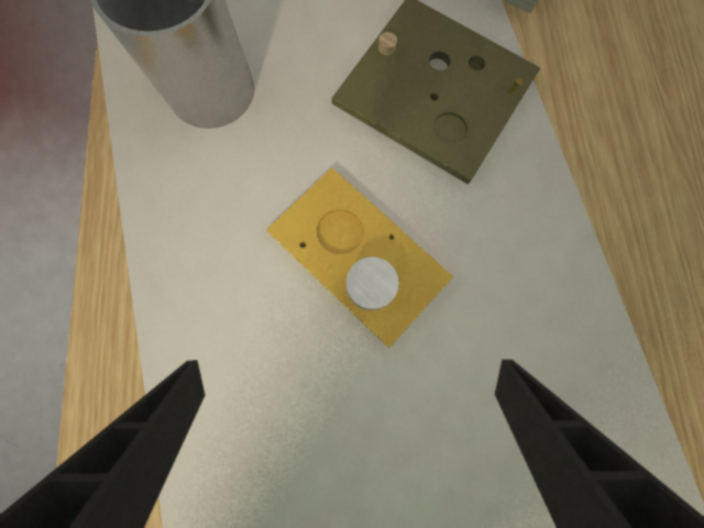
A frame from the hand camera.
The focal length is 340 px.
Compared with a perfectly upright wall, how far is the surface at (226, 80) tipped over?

0°

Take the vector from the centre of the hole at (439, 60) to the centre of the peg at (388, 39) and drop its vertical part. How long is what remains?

1.8 in

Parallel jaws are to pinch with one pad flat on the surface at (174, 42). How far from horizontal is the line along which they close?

0°

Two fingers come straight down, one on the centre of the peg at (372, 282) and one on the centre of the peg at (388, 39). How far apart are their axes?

8.1 in

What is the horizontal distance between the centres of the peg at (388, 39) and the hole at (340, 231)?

6.6 in

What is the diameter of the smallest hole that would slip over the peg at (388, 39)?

0.6 in

